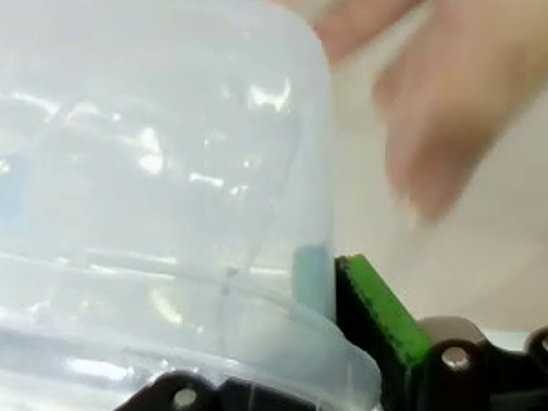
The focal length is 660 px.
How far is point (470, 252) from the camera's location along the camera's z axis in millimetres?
492

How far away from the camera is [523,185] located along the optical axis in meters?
0.425

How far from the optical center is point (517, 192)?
432 millimetres

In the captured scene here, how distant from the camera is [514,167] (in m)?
0.415

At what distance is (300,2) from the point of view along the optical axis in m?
0.341

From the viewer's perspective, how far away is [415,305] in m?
0.558

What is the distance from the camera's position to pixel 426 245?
1.615 ft

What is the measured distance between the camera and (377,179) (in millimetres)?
444
